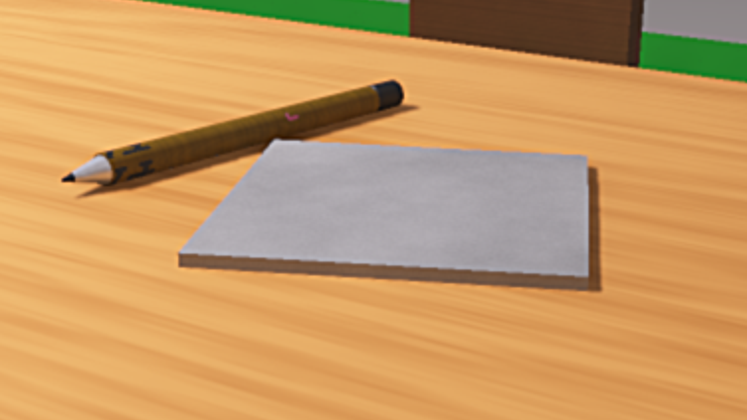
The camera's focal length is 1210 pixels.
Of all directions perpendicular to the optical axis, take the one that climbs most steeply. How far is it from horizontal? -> 71 deg
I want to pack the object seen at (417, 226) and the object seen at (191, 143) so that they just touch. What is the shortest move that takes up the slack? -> 0.5 centimeters
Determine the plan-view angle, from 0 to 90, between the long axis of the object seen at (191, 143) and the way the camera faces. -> 43 deg
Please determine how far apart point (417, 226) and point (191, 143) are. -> 9.4 centimeters
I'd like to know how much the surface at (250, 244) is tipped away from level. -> 0 deg
